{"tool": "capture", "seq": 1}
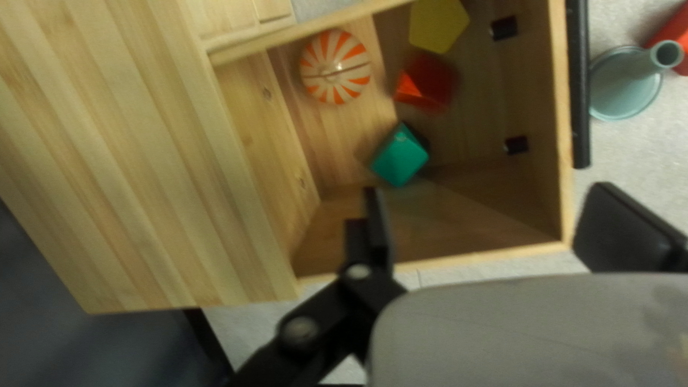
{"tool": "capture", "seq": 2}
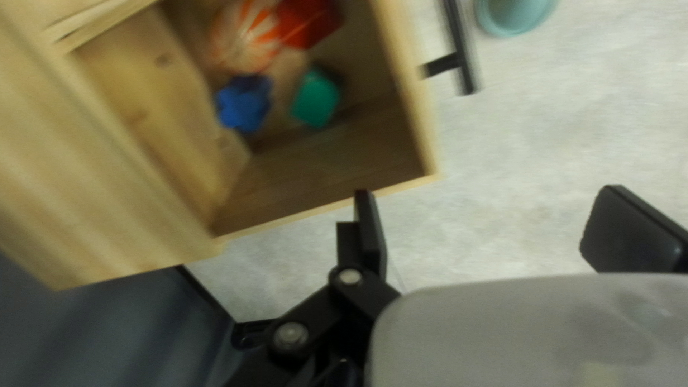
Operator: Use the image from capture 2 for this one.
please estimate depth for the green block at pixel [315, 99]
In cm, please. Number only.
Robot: 32.5
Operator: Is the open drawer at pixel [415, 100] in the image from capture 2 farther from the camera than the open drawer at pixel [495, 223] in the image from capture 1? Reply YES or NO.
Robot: NO
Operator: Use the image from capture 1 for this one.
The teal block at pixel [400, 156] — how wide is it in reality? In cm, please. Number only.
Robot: 4.5
